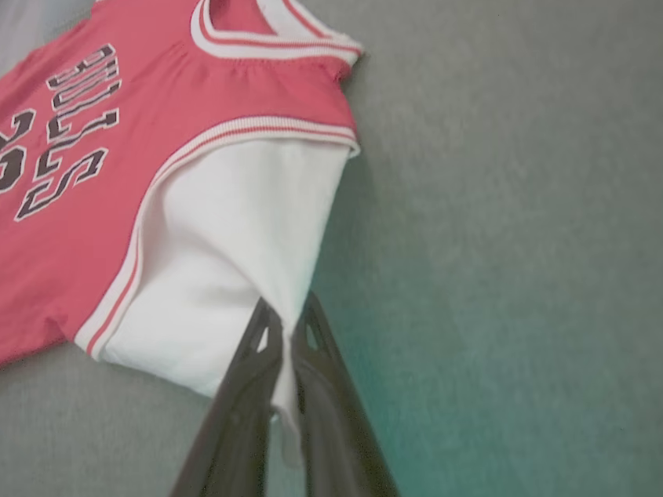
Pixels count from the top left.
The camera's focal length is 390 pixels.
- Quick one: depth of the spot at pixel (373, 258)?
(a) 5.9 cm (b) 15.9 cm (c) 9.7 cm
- (b)
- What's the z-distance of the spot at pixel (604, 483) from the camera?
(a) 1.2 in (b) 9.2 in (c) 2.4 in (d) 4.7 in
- (d)
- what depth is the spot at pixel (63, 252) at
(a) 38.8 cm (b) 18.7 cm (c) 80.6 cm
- (b)
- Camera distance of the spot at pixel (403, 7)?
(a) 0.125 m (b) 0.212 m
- (b)
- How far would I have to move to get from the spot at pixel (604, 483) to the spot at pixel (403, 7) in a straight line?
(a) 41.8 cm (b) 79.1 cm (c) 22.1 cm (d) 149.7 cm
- (c)
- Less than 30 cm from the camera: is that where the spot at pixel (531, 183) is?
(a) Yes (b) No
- (a)
